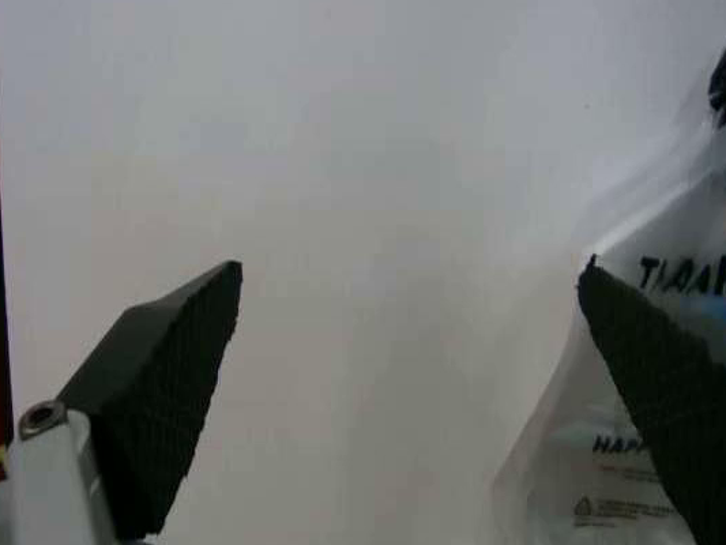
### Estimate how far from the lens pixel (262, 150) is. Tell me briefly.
Somewhere near 19.0 inches.

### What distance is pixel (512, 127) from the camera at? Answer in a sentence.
It's about 17.4 inches away.

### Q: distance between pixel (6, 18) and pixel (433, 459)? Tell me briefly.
Looks like 24.2 inches.

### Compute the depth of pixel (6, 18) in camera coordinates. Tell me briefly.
Approximately 19.9 inches.

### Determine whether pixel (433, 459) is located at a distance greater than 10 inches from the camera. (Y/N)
Y

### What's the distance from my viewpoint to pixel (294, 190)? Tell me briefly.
Estimated at 19.1 inches.

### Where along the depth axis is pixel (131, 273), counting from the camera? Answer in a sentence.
I'd say 20.9 inches.

